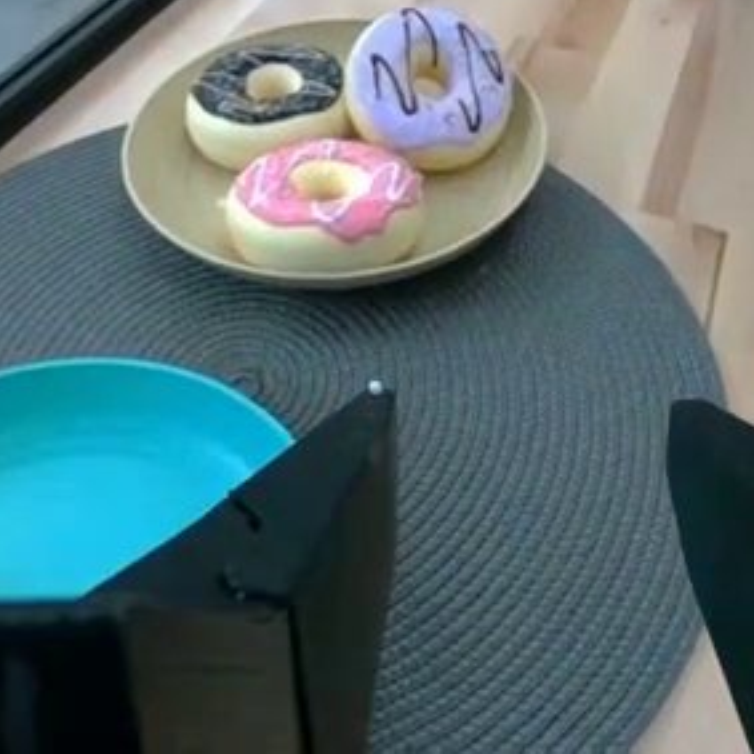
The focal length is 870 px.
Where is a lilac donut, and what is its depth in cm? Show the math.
Location: (424, 65)
Edge pixels: (356, 48), (505, 126)
Size in the image = sqrt((505 - 356)^2 + (126 - 48)^2) = 168 px
True size ≈ 7.9 cm
Distance from the camera = focal length * true size / size in the image = 870 * 7.9 / 168 = 40.9 cm
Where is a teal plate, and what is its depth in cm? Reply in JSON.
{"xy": [22, 478], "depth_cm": 30.3}
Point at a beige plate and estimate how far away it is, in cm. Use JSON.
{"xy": [177, 185], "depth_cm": 40.0}
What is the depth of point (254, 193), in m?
0.358
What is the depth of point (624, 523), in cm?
29.7
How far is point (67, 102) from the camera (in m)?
0.469
